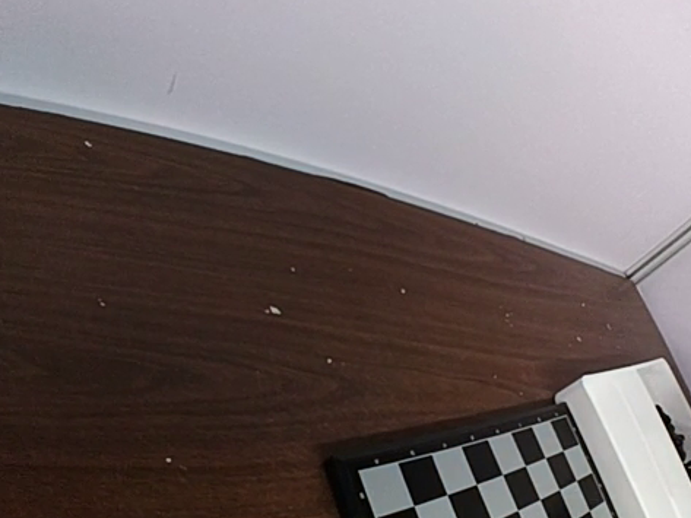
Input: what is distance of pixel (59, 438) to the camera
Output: Maybe 22.8 centimeters.
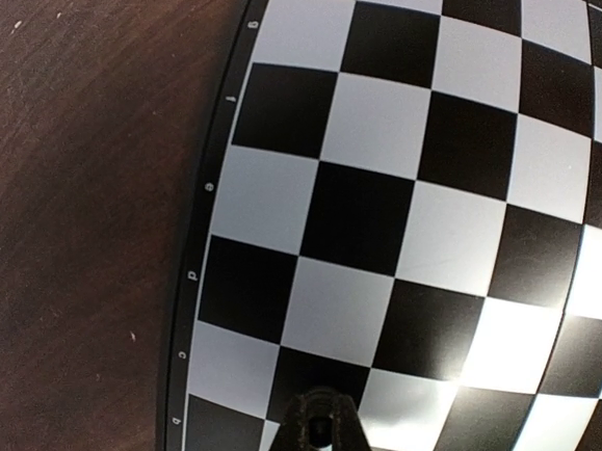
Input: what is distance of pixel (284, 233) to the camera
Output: Maybe 11.4 centimeters.
